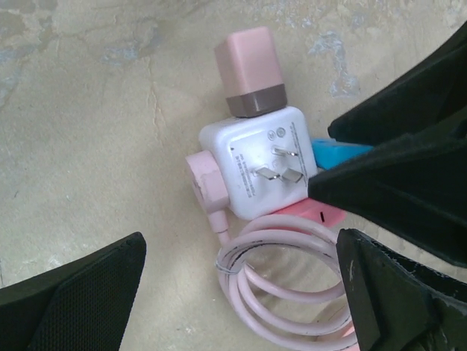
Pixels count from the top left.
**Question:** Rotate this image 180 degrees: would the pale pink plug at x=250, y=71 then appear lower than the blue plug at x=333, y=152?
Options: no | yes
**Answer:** yes

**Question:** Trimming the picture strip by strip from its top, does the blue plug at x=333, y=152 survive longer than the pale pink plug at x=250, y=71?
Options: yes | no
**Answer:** yes

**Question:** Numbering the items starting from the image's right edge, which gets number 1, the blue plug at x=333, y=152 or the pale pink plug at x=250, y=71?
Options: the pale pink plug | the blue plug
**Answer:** the blue plug

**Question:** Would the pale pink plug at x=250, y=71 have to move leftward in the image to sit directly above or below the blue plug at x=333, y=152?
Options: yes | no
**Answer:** no

